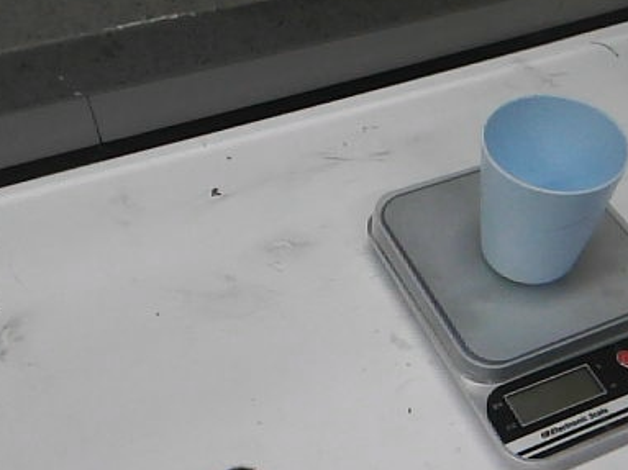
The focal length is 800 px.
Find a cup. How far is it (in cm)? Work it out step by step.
Location: (551, 151)
Edges: (554, 97), (554, 280)
Size in pixels = 280 - 97 = 183 px
True size ≈ 9.9 cm
Depth = focal length × true size / size in pixels = 800 × 9.9 / 183 = 43.3 cm
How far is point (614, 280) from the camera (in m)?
0.467
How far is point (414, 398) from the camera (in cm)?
45.4
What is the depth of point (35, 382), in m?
0.449
